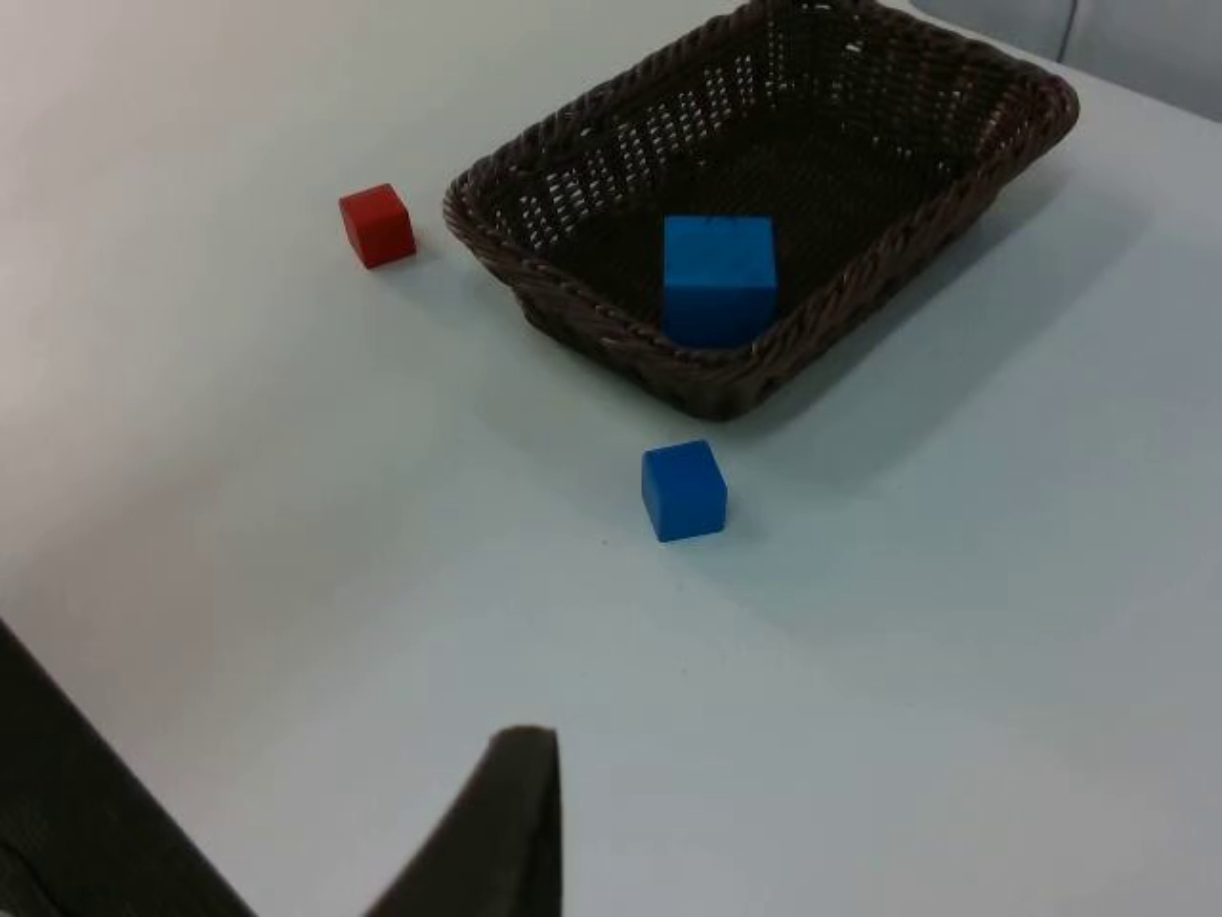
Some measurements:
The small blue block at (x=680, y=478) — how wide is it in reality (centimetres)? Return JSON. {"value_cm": 3.5}
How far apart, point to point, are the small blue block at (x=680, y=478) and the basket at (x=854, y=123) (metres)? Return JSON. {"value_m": 0.306}
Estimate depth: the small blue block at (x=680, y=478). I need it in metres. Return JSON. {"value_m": 0.484}
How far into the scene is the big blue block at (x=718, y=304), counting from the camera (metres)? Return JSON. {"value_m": 0.517}
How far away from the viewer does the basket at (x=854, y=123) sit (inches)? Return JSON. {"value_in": 26.7}
